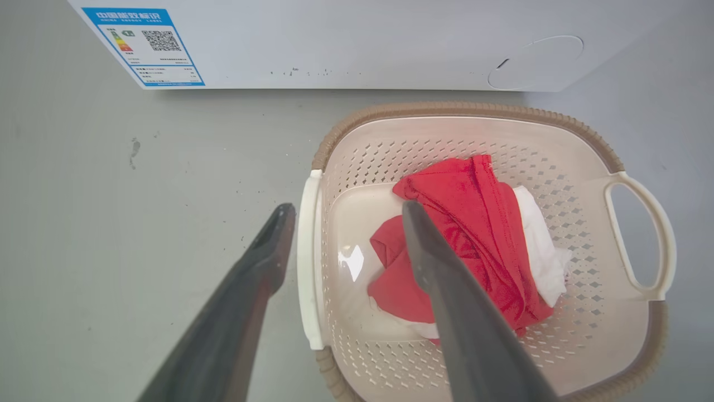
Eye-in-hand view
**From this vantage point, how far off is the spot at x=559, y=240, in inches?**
It's roughly 11.8 inches from the lens.

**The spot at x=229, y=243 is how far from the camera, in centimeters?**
Maybe 32.5 centimeters.

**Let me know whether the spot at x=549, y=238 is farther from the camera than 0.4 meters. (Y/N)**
N

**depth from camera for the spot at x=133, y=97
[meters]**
Maybe 0.358 meters.

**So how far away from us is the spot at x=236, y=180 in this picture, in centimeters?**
I'd say 34.6 centimeters.

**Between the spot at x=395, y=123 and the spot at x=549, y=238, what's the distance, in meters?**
They're about 0.217 meters apart.

